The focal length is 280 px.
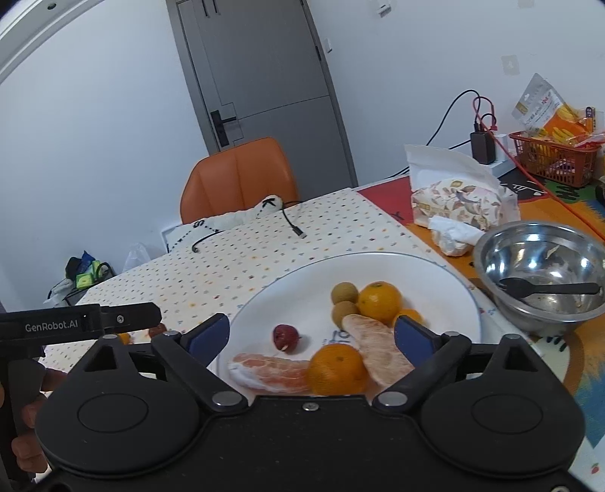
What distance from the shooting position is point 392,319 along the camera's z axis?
222 millimetres

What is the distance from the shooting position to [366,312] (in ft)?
0.742

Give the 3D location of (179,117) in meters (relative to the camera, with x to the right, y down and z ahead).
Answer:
(-0.814, -0.812, 1.464)

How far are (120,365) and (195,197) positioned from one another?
1.022 metres

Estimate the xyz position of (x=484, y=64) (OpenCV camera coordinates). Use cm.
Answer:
(47.6, -50.7, 53.9)

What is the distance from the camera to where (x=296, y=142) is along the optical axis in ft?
5.623

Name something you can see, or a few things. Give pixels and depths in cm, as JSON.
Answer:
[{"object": "white plate", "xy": [446, 280], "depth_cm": 21.7}, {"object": "small red fruit", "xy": [286, 337], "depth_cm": 23.0}, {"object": "larger orange", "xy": [379, 300], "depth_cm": 22.3}, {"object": "mandarin", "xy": [336, 369], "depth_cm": 16.8}, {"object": "steel bowl", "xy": [503, 249], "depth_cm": 22.3}, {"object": "black spoon", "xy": [548, 289], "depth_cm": 18.3}]

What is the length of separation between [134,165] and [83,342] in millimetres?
1538

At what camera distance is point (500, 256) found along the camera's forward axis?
0.728 ft

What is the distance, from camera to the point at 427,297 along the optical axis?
22.7 centimetres

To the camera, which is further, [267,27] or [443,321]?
[267,27]

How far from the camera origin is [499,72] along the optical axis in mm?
506

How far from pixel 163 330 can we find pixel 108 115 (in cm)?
178.2

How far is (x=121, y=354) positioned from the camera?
66 millimetres

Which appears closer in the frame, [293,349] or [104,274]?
[293,349]

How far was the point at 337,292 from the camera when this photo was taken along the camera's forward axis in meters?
0.261

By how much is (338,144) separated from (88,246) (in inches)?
75.38

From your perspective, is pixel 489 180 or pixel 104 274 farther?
pixel 104 274
